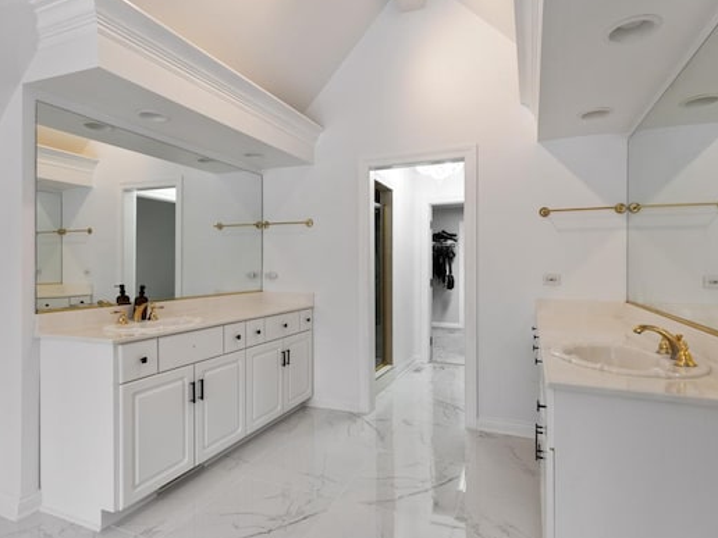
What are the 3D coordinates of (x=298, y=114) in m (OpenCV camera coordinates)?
(-0.44, -1.13, 3.00)

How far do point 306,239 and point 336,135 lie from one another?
872mm

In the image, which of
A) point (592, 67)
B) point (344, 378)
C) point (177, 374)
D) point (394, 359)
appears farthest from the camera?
point (394, 359)

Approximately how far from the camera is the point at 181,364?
2061mm

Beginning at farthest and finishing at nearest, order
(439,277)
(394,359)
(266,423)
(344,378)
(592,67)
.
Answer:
(439,277) > (394,359) > (344,378) > (266,423) > (592,67)

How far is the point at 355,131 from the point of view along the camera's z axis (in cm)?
322

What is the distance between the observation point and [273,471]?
2.27 metres

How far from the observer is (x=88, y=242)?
2.31 m

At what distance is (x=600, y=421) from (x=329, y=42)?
304 cm

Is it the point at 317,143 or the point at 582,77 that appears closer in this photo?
the point at 582,77

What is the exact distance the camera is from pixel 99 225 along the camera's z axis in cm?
240

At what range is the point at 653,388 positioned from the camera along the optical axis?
1043 mm

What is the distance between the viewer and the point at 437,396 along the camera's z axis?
3.56m

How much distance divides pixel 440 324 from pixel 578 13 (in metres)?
6.40

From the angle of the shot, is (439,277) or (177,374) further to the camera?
(439,277)

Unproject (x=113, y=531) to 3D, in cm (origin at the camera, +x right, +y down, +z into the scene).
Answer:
(-108, 116, 177)

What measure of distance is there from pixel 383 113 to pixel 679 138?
6.41ft

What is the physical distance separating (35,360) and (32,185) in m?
0.84

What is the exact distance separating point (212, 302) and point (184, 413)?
1.12 m

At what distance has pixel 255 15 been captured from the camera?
101 inches

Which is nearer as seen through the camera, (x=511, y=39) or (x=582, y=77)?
(x=582, y=77)

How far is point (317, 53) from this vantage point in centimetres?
308

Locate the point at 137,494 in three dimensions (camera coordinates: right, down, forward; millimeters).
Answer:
(-1002, 1020, 1820)
